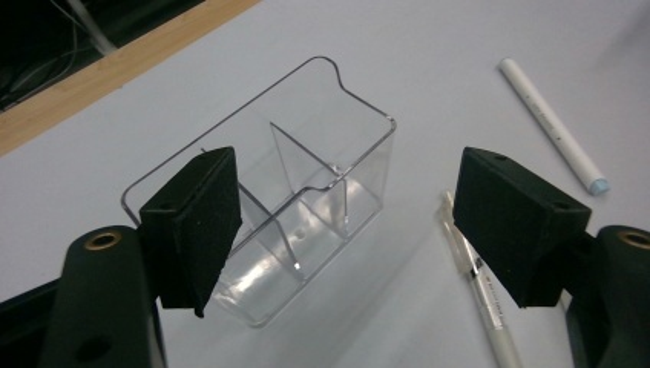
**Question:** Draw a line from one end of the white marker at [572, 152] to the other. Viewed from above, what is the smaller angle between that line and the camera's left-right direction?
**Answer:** 79°

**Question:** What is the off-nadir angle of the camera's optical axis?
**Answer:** 34°

